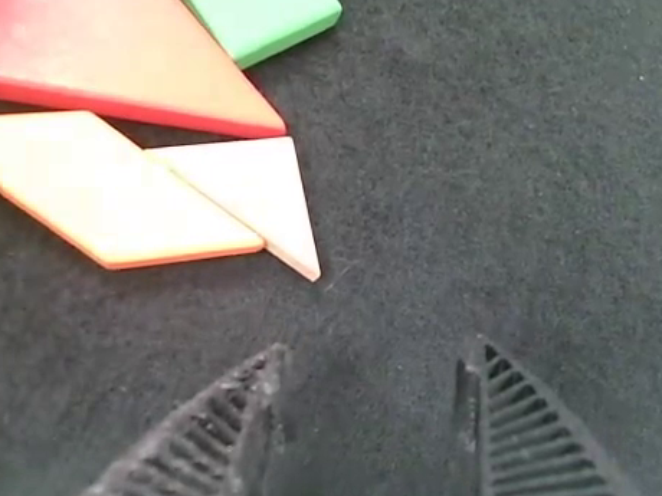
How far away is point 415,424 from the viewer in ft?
0.498

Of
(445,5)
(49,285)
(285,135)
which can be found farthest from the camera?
(445,5)

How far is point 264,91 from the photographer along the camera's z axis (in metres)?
0.161

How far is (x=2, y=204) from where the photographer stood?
13.8 centimetres

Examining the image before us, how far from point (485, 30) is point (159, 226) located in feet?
0.349

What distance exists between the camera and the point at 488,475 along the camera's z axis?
0.094 m

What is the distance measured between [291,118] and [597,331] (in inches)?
3.81

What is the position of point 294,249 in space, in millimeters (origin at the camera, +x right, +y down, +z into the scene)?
(-8, 0, 149)

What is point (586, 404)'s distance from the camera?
0.542 feet

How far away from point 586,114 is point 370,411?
0.106 m

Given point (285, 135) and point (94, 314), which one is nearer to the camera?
point (94, 314)

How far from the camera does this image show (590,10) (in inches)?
7.73

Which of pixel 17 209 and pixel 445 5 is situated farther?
pixel 445 5

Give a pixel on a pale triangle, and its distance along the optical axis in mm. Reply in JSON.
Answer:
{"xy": [255, 193], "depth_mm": 149}

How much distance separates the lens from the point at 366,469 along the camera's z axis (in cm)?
14.6

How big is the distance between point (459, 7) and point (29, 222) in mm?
124

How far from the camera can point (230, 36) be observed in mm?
155

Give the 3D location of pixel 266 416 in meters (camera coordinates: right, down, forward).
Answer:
(-0.011, 0.029, 0.111)
